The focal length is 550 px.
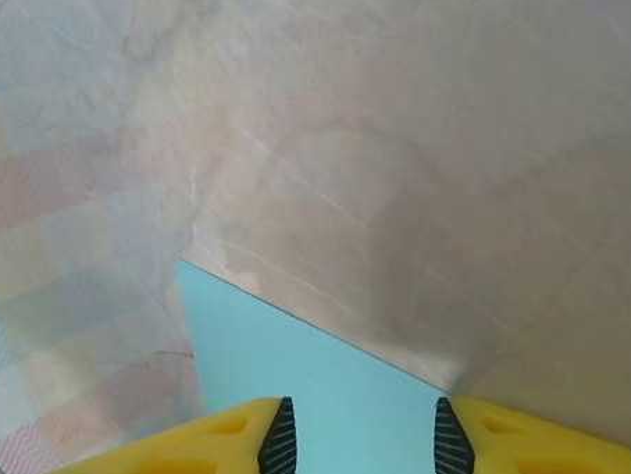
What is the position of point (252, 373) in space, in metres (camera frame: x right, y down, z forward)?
(-0.016, 0.034, 0.139)

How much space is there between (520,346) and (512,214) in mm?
21

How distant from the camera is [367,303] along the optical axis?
0.098m

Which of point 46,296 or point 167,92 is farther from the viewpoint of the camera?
point 46,296

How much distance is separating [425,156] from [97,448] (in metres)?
0.270

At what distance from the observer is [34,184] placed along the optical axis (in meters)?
0.203

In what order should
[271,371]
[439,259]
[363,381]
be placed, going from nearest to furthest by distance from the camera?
1. [439,259]
2. [363,381]
3. [271,371]

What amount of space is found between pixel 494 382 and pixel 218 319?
0.077 m

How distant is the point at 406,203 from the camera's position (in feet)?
0.274

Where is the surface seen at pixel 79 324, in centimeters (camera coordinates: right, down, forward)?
(-9.4, 3.5, 22.6)

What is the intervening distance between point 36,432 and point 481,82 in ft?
1.383

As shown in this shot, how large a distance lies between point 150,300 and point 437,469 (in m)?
0.104

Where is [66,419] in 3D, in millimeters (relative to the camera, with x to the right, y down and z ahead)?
(-137, 100, 314)

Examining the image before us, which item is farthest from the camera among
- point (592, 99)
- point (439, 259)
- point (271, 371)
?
point (271, 371)

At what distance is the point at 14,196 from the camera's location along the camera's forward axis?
225 mm

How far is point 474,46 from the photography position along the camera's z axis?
6.6cm

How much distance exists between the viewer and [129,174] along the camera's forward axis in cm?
14.6

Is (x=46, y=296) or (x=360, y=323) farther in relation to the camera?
(x=46, y=296)

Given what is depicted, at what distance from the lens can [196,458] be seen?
7.1cm

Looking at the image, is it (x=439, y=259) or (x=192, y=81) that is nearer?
(x=439, y=259)

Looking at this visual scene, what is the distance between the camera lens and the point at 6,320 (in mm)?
329

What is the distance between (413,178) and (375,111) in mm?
11

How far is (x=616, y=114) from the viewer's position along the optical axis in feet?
0.188
